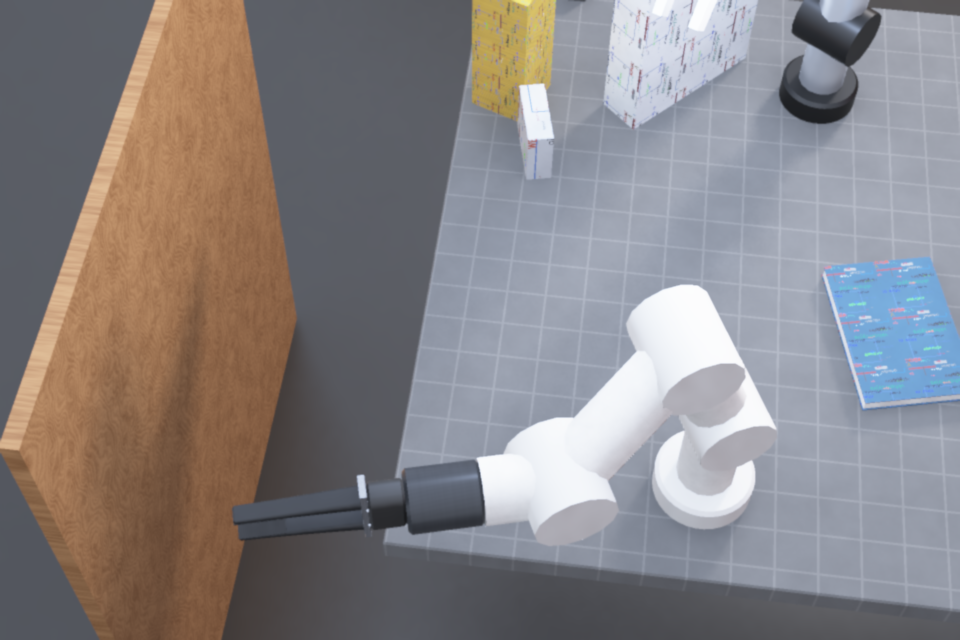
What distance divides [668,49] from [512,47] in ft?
0.595

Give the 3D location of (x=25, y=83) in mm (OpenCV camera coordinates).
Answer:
(-924, -481, 3034)

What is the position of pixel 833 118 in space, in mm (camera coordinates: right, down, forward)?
(426, -243, 1798)

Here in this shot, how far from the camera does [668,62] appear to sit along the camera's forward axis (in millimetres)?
1745

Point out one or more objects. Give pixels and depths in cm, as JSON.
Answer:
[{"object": "box", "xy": [535, 131], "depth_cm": 170.3}]

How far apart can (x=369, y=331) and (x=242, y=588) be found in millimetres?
534

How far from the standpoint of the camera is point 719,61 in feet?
5.999

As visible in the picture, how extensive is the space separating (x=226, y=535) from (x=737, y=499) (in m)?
1.075

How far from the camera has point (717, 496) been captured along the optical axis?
4.866ft

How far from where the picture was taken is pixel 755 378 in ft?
5.258

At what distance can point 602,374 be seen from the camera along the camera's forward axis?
1604 millimetres

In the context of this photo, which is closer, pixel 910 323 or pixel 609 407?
pixel 609 407

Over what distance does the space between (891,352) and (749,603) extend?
35.65 inches

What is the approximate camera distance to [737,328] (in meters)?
1.639

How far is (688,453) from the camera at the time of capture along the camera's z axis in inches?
56.81

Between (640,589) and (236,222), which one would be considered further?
(640,589)

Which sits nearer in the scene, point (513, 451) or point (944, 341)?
point (513, 451)

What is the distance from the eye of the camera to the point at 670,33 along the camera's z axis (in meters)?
1.703
